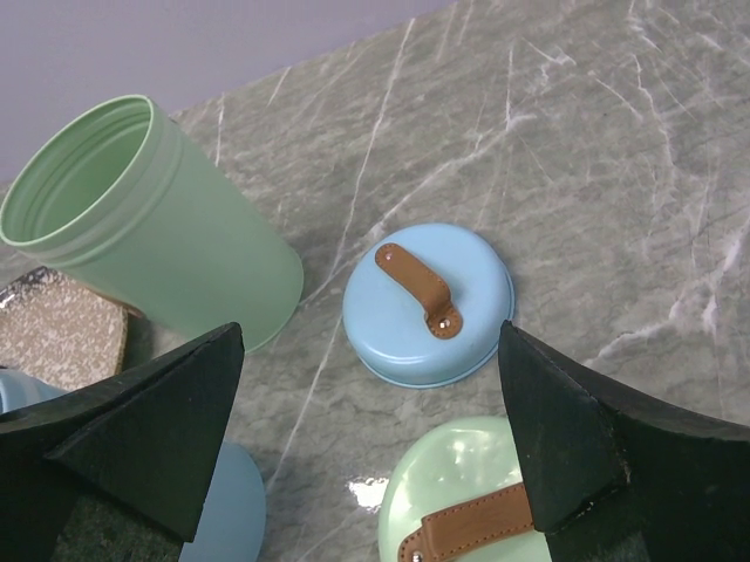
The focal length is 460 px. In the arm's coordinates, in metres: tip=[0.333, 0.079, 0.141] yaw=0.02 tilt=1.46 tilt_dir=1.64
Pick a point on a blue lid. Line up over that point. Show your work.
Blue lid: at (389, 334)
Spot straight below the gripper: (461, 424)
Gap right in the picture ≈ -0.038 m
Gap up in the picture ≈ 0.056 m
Picture right, in the arm's axes = (cos(yaw), sin(yaw)) = (cos(0.02), sin(0.02)) = (1.000, 0.020)
Picture up, in the arm's axes = (-sin(yaw), cos(yaw)) = (-0.020, 1.000)
Move = gap right × picture right + gap up × picture up = -0.038 × (1.000, 0.020) + 0.056 × (-0.020, 1.000) = (-0.039, 0.055) m
New position = tip + move = (0.333, 0.079) + (-0.039, 0.055) = (0.294, 0.134) m
Length of the move = √((-0.039)² + 0.055²) = 0.067 m
Lined up before moving (within 0.02 m)? 0.067 ≥ 0.02, so no
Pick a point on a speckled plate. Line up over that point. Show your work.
Speckled plate: at (63, 334)
Spot straight below the gripper: (461, 424)
Gap right in the picture ≈ -0.367 m
Gap up in the picture ≈ 0.118 m
Picture right, in the arm's axes = (cos(yaw), sin(yaw)) = (cos(0.02), sin(0.02)) = (1.000, 0.020)
Picture up, in the arm's axes = (-sin(yaw), cos(yaw)) = (-0.020, 1.000)
Move = gap right × picture right + gap up × picture up = -0.367 × (1.000, 0.020) + 0.118 × (-0.020, 1.000) = (-0.369, 0.111) m
New position = tip + move = (0.333, 0.079) + (-0.369, 0.111) = (-0.036, 0.190) m
Length of the move = √((-0.369)² + 0.111²) = 0.385 m
Lined up before moving (within 0.02 m)? 0.385 ≥ 0.02, so no
